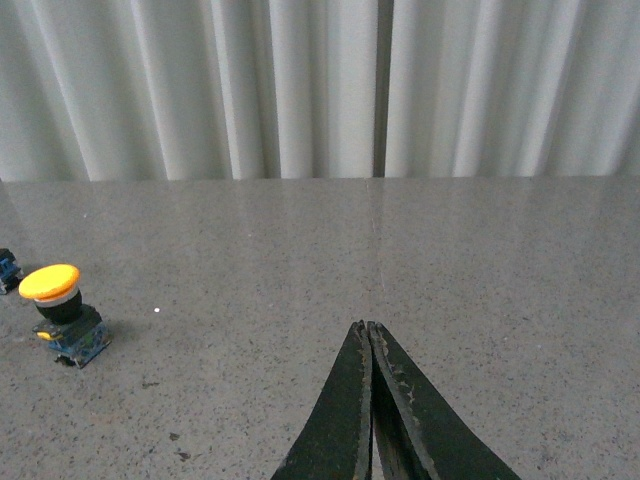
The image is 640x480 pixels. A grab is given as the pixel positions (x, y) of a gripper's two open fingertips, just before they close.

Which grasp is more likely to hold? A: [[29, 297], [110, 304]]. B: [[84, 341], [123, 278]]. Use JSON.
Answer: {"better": "A", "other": "slips"}

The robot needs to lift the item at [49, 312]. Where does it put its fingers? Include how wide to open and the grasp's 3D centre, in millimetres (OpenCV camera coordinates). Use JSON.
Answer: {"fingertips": [[15, 325], [103, 292]], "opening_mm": 62, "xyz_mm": [-202, 50, 308]}

